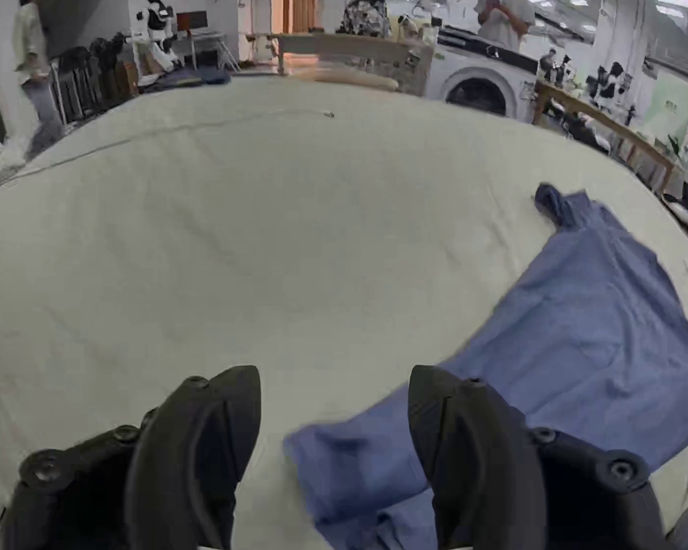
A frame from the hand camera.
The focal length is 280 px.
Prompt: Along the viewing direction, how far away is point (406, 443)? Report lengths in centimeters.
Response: 15.9 cm

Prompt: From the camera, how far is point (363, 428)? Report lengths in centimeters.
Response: 16.4 cm

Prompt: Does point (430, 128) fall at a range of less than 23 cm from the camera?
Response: no

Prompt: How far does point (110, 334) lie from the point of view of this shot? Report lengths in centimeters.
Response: 17.2 cm

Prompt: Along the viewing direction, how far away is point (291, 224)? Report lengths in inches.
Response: 11.0 in

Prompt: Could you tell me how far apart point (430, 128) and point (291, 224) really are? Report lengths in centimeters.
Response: 45.4 cm

